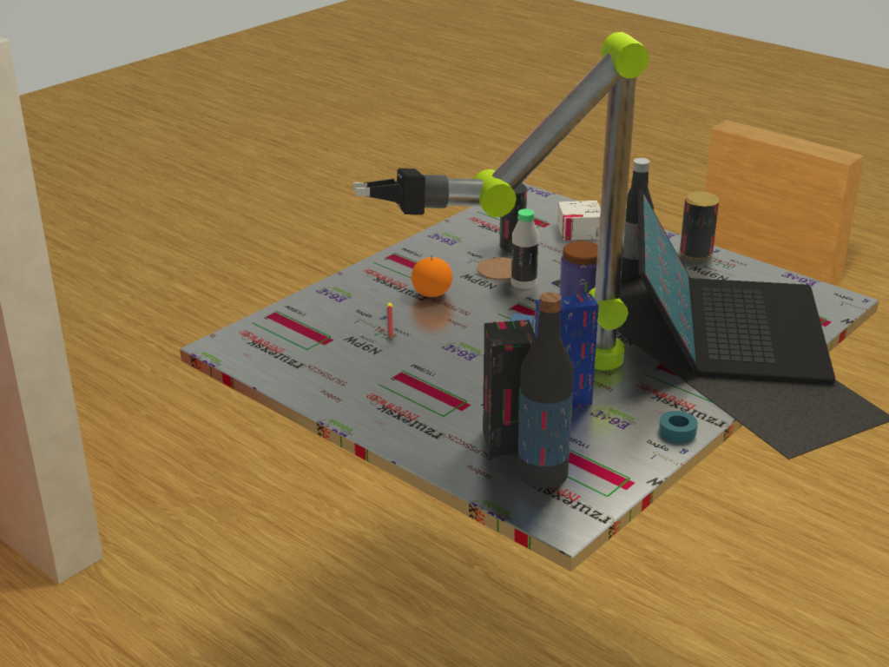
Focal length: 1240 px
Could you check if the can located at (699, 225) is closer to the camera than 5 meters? Yes.
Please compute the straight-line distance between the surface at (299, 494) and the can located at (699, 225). 1.43 meters.
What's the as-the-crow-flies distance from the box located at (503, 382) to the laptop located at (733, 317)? 0.60 meters.
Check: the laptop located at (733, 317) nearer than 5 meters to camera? Yes.
